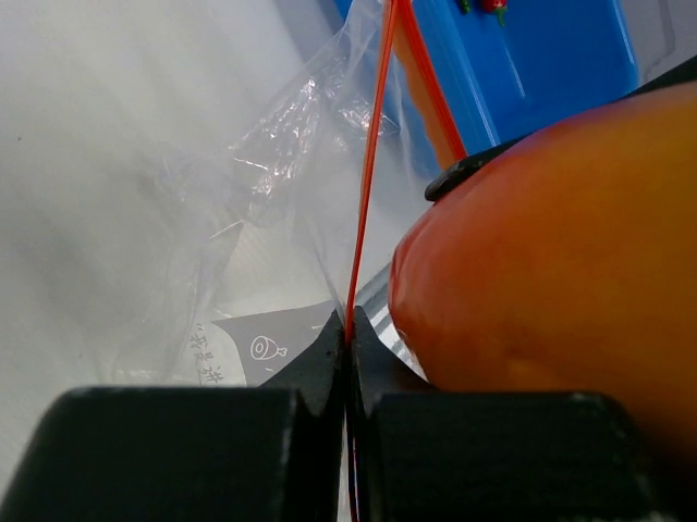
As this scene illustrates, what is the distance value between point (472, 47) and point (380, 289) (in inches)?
13.07

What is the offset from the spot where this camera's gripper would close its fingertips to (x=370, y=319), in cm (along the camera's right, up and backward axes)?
(2.0, -3.6, -26.8)

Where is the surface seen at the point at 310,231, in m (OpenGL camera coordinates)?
(-0.038, 0.031, -0.393)

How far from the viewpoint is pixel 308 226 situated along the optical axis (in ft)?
1.29

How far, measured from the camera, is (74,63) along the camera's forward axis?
288mm

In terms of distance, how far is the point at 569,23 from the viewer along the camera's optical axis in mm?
502

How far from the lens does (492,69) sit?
542 mm

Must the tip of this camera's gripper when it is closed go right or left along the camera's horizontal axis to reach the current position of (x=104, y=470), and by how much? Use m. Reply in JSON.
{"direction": "left", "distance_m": 0.016}

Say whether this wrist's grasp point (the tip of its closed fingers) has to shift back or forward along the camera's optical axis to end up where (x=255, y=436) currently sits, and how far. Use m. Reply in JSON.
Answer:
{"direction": "back", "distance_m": 0.117}

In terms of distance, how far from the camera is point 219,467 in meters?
0.03

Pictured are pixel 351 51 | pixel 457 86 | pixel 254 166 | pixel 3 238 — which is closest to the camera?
pixel 3 238

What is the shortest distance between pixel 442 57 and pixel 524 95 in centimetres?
29.2

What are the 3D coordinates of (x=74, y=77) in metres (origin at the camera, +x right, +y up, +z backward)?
(-0.189, 0.127, -0.287)

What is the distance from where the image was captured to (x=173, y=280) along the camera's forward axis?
31.6 cm

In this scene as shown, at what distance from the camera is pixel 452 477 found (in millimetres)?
31

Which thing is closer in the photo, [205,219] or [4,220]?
[4,220]

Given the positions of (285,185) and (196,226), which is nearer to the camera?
(196,226)

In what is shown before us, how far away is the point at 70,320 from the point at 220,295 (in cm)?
10.3

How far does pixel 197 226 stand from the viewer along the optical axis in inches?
12.96

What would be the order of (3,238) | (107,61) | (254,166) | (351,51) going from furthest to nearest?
(351,51) → (254,166) → (107,61) → (3,238)

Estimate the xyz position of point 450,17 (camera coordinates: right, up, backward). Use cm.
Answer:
(7.4, 18.6, -31.8)

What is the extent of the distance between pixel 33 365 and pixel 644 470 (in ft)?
1.07

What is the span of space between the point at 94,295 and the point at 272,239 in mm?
143

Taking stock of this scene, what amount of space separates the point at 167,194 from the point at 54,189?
0.229 feet

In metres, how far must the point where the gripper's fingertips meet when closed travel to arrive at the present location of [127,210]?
0.23

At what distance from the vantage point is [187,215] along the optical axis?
325 millimetres

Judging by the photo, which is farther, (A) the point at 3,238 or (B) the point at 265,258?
(B) the point at 265,258
